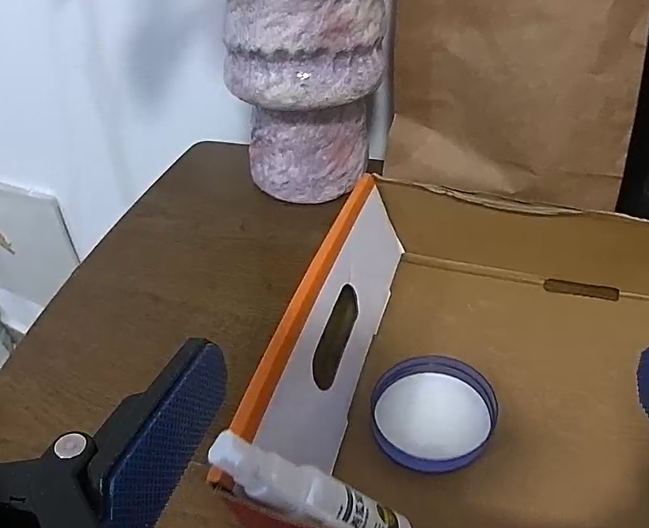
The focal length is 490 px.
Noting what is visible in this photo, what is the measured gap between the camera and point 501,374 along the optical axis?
0.893 feet

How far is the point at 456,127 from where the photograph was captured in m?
0.37

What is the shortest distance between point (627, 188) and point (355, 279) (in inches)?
9.42

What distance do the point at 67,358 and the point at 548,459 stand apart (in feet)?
0.98

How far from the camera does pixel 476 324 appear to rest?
11.92 inches

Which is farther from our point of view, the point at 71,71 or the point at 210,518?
the point at 71,71

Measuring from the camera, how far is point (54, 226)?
2.478 ft

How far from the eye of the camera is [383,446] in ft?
0.78

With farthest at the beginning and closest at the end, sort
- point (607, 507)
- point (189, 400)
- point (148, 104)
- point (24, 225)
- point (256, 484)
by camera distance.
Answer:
point (24, 225) → point (148, 104) → point (607, 507) → point (256, 484) → point (189, 400)

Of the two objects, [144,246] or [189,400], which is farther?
[144,246]

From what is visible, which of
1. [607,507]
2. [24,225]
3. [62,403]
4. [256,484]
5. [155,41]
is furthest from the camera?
[24,225]

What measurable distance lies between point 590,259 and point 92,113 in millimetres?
595

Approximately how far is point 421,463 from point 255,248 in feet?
0.68

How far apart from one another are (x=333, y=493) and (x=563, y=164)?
0.30 meters

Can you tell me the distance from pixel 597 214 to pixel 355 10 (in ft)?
0.71

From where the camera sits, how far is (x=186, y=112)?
52.2 cm

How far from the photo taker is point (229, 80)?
35.4 cm

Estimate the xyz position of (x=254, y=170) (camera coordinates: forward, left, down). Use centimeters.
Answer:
(42.0, 6.3, -8.0)

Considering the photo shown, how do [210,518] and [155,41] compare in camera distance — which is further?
[155,41]

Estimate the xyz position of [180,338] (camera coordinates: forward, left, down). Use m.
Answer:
(0.309, 0.095, 0.050)

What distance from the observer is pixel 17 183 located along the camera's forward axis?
2.412ft

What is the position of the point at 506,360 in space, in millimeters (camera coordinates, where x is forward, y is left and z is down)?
(279, -108, 61)

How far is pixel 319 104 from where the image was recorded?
335 mm
